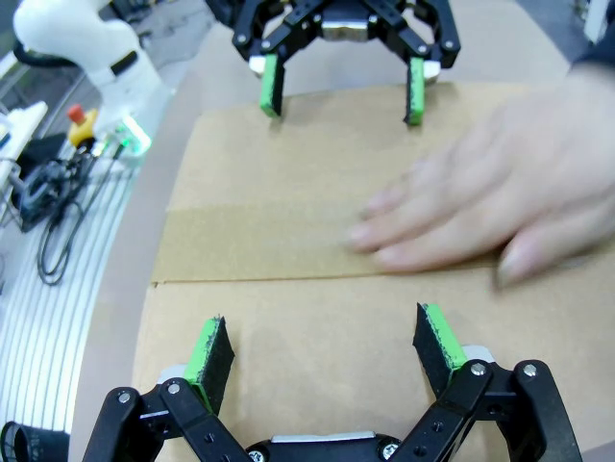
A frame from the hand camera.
Question: How far is the spot at pixel (x=570, y=191) from me, looking through this camera? [m]
Answer: Around 0.117m

Question: Which of these two is further from the camera: the spot at pixel (x=352, y=312), the spot at pixel (x=246, y=209)?
Answer: The spot at pixel (x=246, y=209)

Question: Let me check the distance from the spot at pixel (x=475, y=67) to the spot at pixel (x=352, y=312). [m]
Answer: Around 0.403m

Question: How far does the spot at pixel (x=354, y=201) lie from the point of view of this shot? [m]
Answer: Around 0.185m

Question: depth check: the spot at pixel (x=475, y=67) beyond the spot at pixel (x=102, y=114)?
Answer: No

Question: How far is the spot at pixel (x=47, y=26) from me, looking through this camera? [m]
Answer: Around 0.326m

